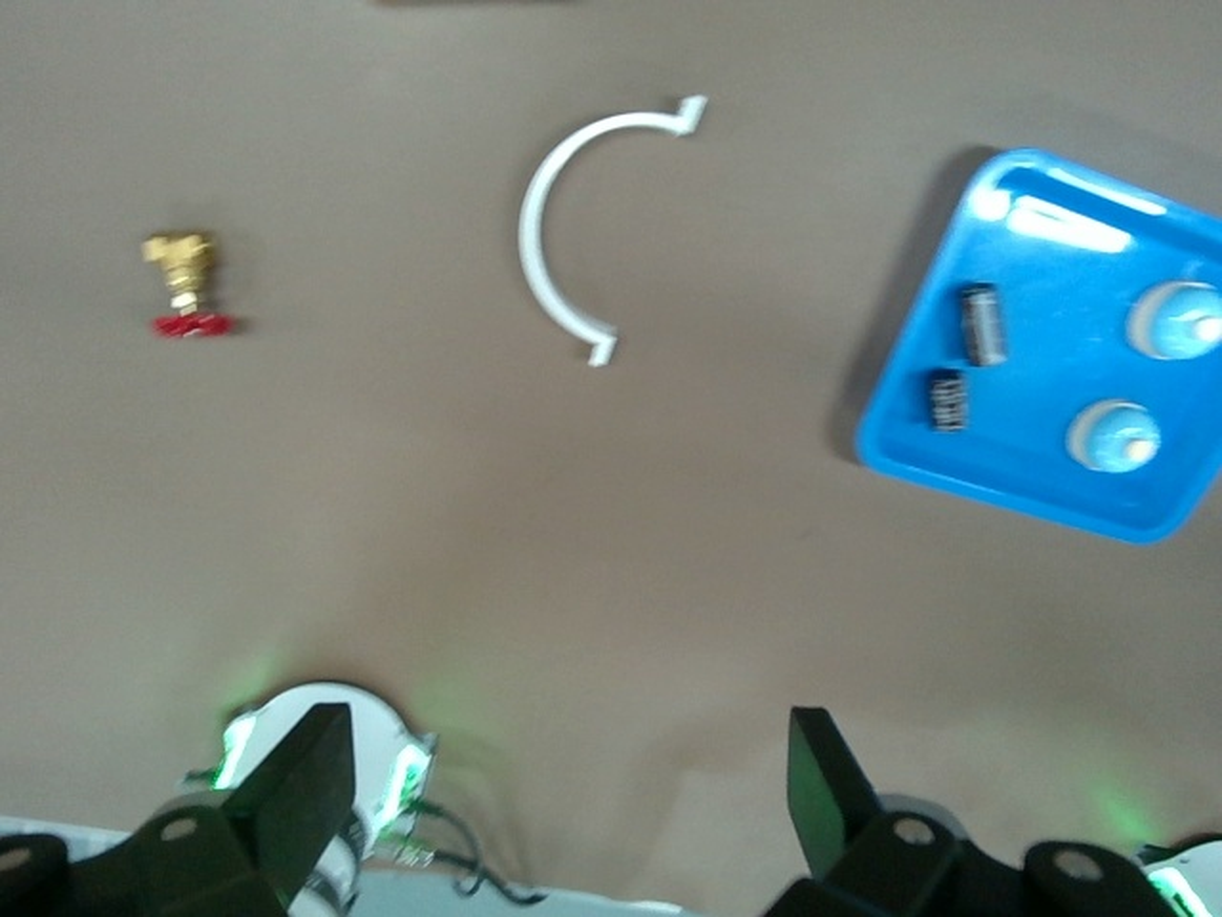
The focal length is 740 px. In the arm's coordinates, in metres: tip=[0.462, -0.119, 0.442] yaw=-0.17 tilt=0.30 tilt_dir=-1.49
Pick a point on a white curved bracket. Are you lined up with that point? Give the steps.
White curved bracket: pixel (583, 325)
Spot straight below the gripper: (557, 333)
Gap right in the picture: about 0.020 m
Gap up in the picture: about 0.010 m
Picture right, in the arm's axes = (cos(yaw), sin(yaw)) = (cos(-0.17), sin(-0.17)) = (0.986, -0.169)
Picture up, in the arm's axes = (-sin(yaw), cos(yaw)) = (0.169, 0.986)
Move = gap right * picture right + gap up * picture up = 0.020 * (0.986, -0.169) + 0.010 * (0.169, 0.986) = (0.021, 0.006) m
Goal = tip + move = (0.462, -0.119) + (0.021, 0.006) = (0.483, -0.113) m
Length of the move = sqrt(0.021^2 + 0.006^2) = 0.022 m
Lined up (within 0.02 m)? 0.022 >= 0.02, so no
